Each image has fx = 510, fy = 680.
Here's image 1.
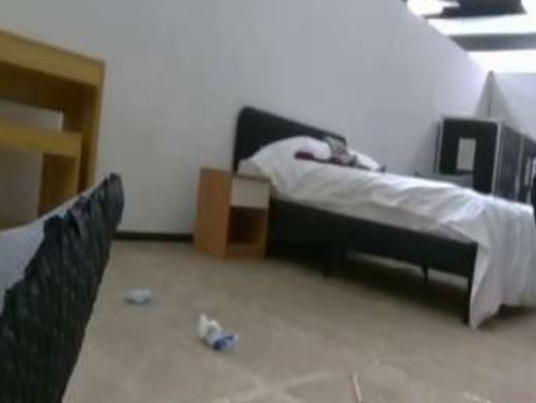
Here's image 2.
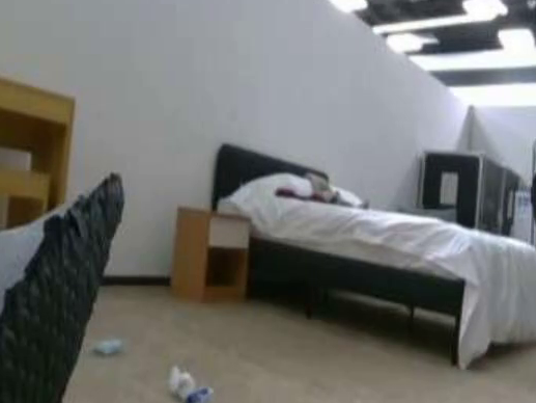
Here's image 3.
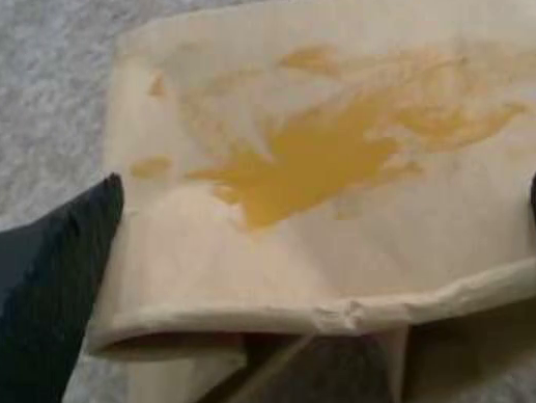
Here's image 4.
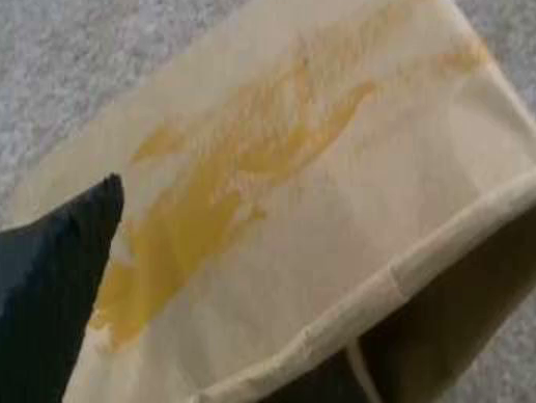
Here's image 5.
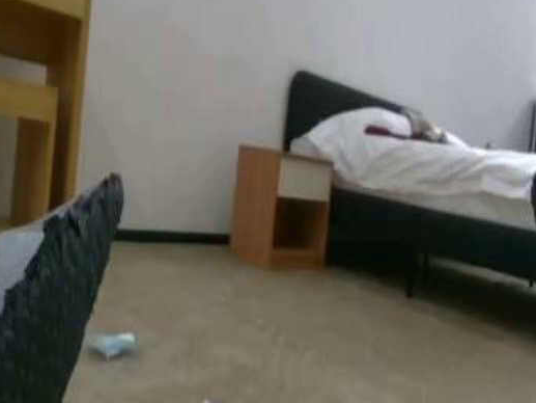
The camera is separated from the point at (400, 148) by 2.38 meters.
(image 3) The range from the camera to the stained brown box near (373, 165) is 0.12 meters.
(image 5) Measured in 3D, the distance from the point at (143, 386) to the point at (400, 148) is 1.67 meters.
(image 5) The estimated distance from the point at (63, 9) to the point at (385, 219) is 1.51 meters.
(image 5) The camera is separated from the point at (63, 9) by 1.74 meters.
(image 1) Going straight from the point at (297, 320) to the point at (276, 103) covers 2.20 meters.
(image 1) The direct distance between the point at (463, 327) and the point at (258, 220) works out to 1.46 meters.
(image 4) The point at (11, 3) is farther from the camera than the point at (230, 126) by 0.26 meters.
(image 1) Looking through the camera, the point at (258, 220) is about 3.43 meters away.
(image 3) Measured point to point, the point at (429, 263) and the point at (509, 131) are 0.04 meters apart.
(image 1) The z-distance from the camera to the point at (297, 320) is 2.16 meters.
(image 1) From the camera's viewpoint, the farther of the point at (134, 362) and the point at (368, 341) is the point at (368, 341).
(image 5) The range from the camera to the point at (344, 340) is 1.54 meters.
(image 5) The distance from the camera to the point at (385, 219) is 2.38 meters.
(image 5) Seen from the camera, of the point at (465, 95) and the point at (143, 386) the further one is the point at (465, 95).
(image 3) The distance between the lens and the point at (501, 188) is 0.11 meters.
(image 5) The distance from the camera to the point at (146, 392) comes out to 1.03 meters.
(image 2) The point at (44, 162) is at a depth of 2.57 meters.
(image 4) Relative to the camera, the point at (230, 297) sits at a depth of 0.10 meters.
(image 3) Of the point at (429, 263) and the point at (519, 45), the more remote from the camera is the point at (519, 45).
